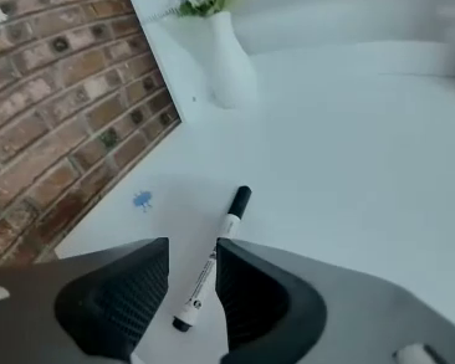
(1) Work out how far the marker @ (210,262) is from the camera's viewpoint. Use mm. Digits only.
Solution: 158
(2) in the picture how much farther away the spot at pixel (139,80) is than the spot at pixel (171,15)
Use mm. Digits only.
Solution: 157
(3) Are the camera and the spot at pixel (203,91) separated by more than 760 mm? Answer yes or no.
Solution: no
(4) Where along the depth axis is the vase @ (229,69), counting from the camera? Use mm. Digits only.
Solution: 338
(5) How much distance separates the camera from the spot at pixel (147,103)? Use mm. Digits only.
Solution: 460
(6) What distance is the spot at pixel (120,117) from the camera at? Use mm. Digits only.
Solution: 394
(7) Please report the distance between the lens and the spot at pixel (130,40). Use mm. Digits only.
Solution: 358
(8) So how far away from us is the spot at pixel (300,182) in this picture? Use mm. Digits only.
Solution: 215
